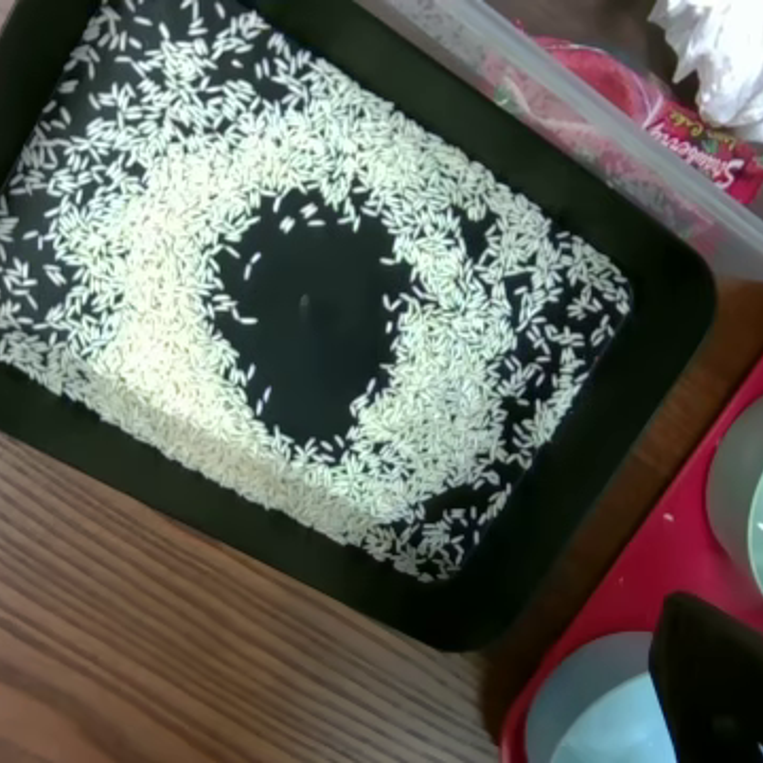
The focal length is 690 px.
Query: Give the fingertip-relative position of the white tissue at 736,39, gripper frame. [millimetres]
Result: Right: 150 mm, then up: 76 mm, then forward: 209 mm.
